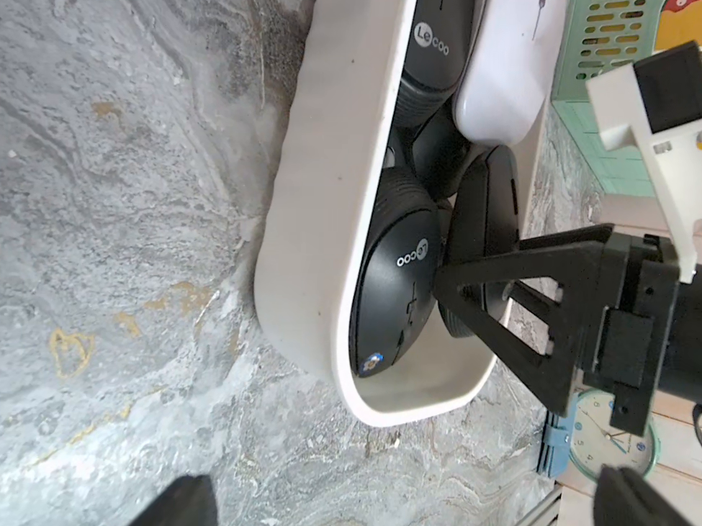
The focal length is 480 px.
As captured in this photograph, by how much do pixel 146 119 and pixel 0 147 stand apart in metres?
0.04

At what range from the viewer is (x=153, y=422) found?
0.659ft

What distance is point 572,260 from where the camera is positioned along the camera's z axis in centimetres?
18.0

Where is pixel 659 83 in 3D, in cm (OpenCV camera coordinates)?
(12.1, -6.6, 17.1)

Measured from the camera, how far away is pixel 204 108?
190 mm

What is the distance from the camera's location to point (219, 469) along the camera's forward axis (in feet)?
0.75

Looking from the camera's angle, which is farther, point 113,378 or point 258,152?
point 258,152

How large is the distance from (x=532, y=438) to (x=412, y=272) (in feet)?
1.53

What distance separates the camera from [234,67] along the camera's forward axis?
0.20 metres

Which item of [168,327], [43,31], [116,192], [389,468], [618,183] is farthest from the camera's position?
[618,183]

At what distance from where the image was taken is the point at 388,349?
23.3 cm

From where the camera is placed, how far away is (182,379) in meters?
0.21

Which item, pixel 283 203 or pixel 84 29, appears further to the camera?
pixel 283 203

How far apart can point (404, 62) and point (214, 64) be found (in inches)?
2.89

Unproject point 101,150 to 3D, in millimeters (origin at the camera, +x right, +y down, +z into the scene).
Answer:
(-80, -35, 166)

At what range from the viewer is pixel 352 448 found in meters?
0.30

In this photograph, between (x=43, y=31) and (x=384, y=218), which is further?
(x=384, y=218)

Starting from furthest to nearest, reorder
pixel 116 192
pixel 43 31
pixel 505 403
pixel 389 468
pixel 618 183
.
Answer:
1. pixel 618 183
2. pixel 505 403
3. pixel 389 468
4. pixel 116 192
5. pixel 43 31

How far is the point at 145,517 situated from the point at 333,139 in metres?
0.13

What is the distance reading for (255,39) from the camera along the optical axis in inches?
7.85

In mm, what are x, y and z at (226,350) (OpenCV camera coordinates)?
(-52, 34, 219)

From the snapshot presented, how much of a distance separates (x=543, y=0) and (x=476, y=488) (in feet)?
1.32

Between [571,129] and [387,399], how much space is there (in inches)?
16.61
